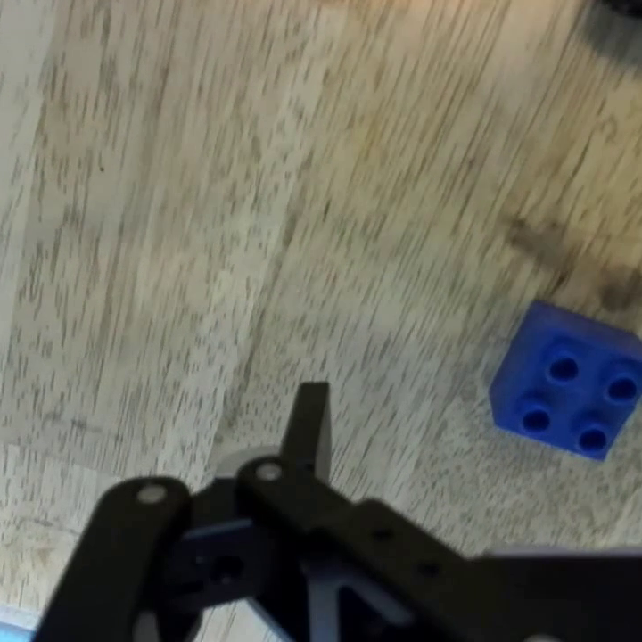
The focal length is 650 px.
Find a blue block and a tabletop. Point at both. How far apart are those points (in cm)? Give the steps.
Blue block: at (577, 378), depth ≈ 16.2 cm
Tabletop: at (151, 249), depth ≈ 17.7 cm
Gap in the image plane ≈ 11.6 cm
Depth gap = 17.7 - 16.2 = 1.5 cm
Distance = √(gap in the image plane² + depth gap²) = √(11.6² + 1.5²) = 11.7 cm
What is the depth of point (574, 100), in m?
0.157
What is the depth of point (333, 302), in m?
0.181
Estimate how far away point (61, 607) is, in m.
0.084
